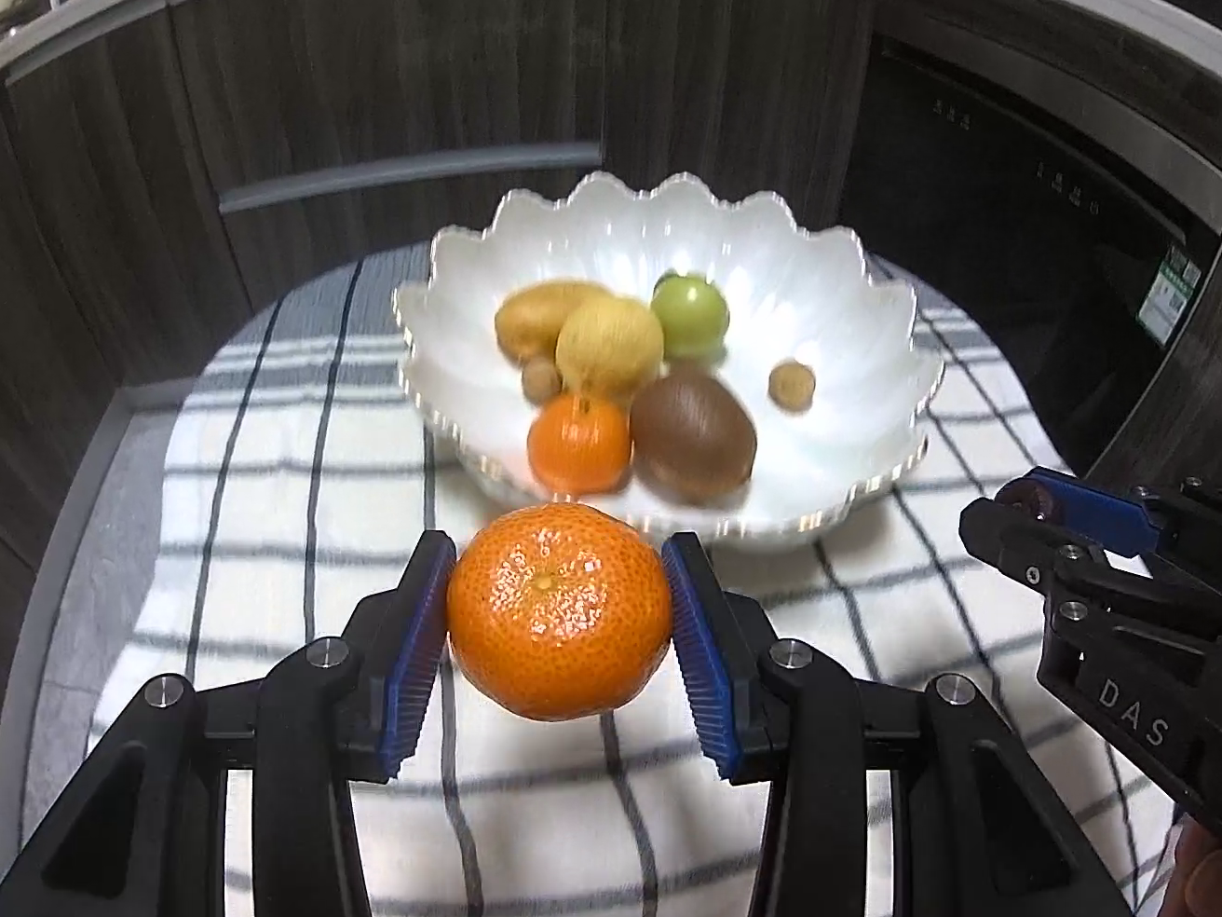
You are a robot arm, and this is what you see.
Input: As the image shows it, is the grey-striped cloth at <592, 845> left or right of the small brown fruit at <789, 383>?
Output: left
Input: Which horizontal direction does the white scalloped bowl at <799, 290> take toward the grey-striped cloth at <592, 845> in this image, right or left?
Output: left
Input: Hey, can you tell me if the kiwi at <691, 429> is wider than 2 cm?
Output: yes
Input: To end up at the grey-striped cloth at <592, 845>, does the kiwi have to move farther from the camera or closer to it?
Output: closer
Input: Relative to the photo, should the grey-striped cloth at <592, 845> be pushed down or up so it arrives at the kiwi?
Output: up
